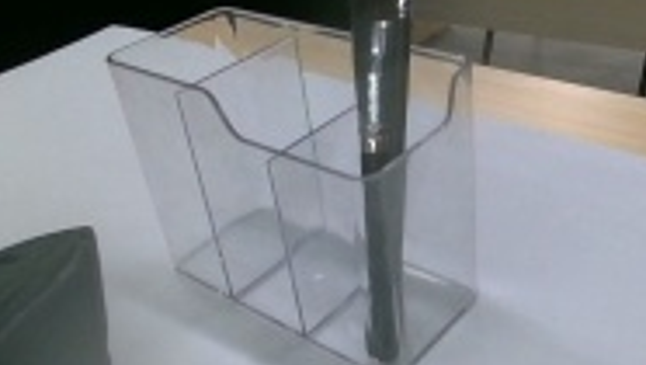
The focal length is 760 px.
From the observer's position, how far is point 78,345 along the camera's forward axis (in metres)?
0.083

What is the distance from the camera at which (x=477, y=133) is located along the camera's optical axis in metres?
0.403

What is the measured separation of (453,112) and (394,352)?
8.6 centimetres

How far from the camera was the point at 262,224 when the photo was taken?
26.9cm

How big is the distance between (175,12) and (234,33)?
95.7 centimetres

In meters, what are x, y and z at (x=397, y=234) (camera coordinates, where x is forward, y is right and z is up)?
(0.237, 0.024, -0.017)

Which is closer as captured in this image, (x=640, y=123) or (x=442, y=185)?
(x=442, y=185)

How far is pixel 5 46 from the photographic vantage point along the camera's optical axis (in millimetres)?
1016

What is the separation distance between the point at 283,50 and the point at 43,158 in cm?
21.8

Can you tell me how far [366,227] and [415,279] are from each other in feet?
0.110

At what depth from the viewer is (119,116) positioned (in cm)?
48.7

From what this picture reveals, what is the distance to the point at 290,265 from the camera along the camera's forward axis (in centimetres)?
27.0

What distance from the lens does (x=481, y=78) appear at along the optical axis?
0.514 metres

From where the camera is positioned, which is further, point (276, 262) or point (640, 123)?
point (640, 123)

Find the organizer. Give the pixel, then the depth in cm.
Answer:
(255, 182), 25.8 cm

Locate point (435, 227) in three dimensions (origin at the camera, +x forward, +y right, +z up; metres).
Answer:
(0.254, 0.039, -0.015)

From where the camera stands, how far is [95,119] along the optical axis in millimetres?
488

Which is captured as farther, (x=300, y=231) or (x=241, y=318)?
(x=241, y=318)
